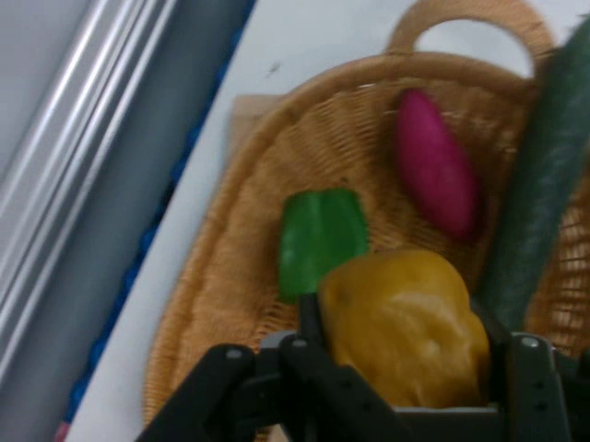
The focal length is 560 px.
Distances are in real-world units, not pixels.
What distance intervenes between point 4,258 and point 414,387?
0.53 metres

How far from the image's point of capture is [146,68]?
595 millimetres

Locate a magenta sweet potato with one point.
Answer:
(435,167)

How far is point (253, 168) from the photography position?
39.4 cm

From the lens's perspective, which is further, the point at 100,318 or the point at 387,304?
the point at 100,318

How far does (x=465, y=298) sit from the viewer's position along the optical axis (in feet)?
0.51

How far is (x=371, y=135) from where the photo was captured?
42.2 cm

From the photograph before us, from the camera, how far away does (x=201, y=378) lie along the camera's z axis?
12.1cm

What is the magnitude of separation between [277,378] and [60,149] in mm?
513

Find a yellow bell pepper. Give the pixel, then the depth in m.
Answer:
(406, 326), 0.140 m

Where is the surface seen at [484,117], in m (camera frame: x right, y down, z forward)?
(0.132, -0.072, 0.393)

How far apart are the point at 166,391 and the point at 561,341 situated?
10.25 inches

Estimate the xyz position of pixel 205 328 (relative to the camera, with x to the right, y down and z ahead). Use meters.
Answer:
(-0.063, 0.076, 0.391)

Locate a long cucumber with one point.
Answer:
(534, 194)

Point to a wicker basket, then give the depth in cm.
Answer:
(230,277), 40.1 cm

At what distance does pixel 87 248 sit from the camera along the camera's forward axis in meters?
0.66

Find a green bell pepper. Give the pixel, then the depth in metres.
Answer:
(319,239), 0.358 metres

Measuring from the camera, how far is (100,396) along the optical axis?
0.45m

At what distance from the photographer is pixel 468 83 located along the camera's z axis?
1.284 feet

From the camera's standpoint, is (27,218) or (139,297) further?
(27,218)

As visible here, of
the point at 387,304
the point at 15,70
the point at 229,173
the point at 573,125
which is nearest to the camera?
the point at 387,304

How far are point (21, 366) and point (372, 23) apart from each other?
0.54 meters
